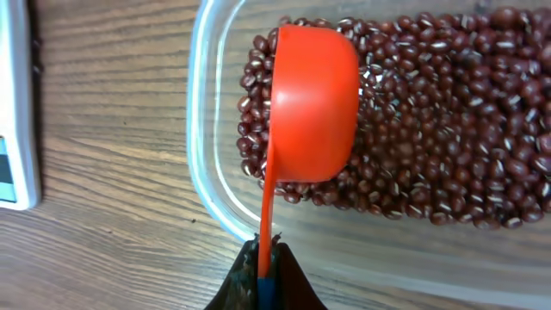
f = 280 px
Input: How far from the camera would you say the surface at (380, 126) is in cm? Roughly is fine.
Output: ~13 cm
Input: What is the depth value of the surface at (363, 148) in cm? Roughly is fine.
Output: ~13 cm
Input: Which is closer: the surface at (49, 55), the surface at (485, 101)?
Output: the surface at (485, 101)
Input: does the surface at (229, 194) sit further than 9.8 cm away from the lens
Output: yes
Input: The surface at (304, 162) is how far from the surface at (90, 40) in cm? Roughly is fine.
Output: ~20 cm
